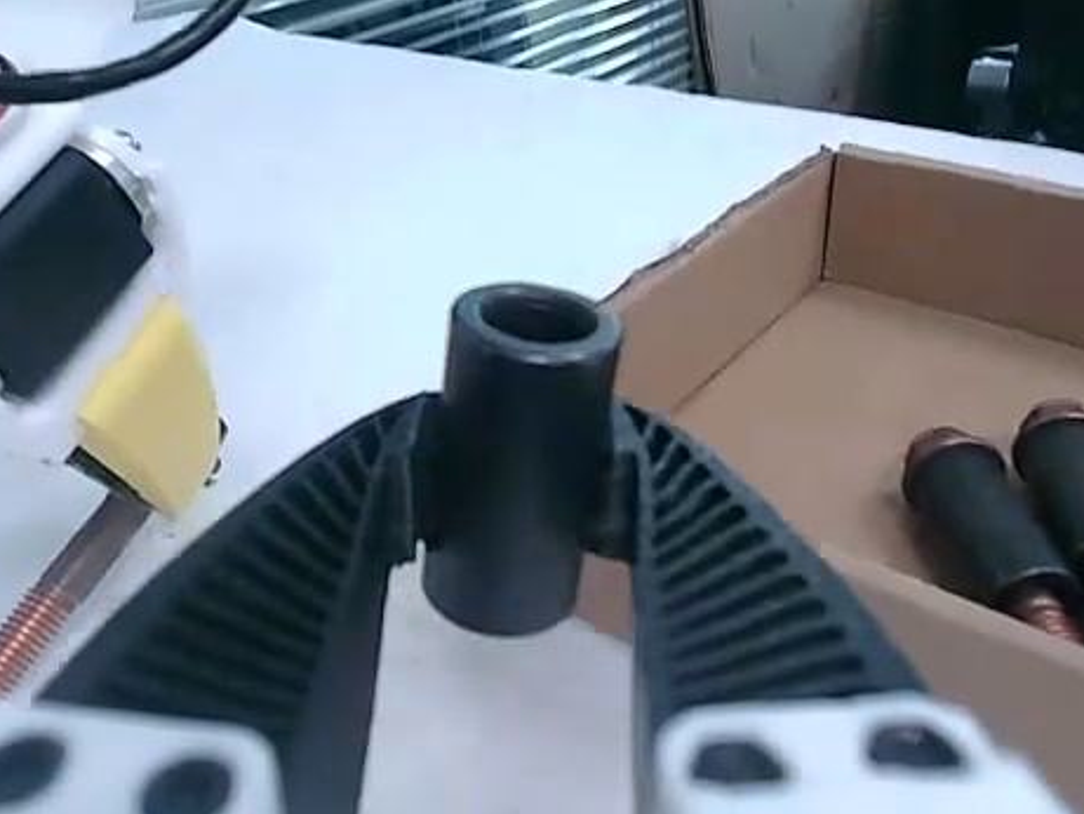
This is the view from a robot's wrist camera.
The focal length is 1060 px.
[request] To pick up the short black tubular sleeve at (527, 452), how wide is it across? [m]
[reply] 0.019m
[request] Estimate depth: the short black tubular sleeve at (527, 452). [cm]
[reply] 11.2cm.
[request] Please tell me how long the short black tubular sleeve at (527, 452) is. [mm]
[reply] It's 41mm long.
